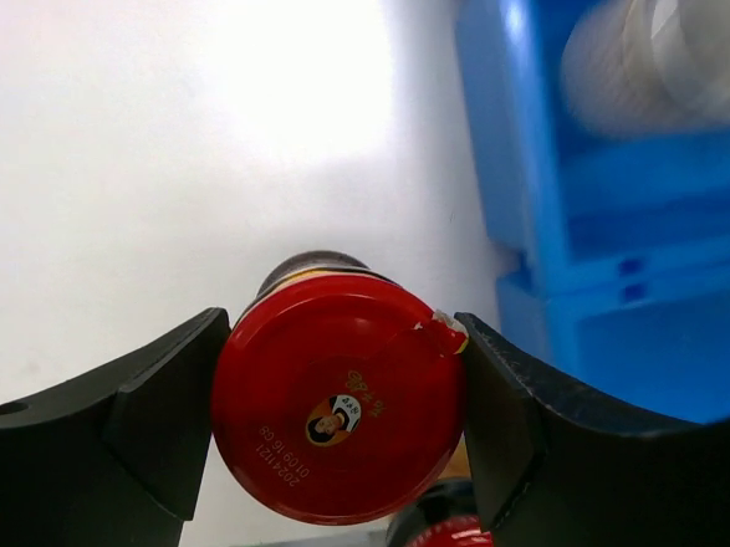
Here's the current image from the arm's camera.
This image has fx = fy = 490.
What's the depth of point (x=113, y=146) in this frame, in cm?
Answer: 28.0
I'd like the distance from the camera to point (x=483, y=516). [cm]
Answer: 11.5
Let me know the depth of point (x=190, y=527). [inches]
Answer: 12.6
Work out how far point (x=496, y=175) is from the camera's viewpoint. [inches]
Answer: 9.9
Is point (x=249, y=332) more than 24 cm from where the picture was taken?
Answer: nope
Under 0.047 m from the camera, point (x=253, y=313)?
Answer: nope
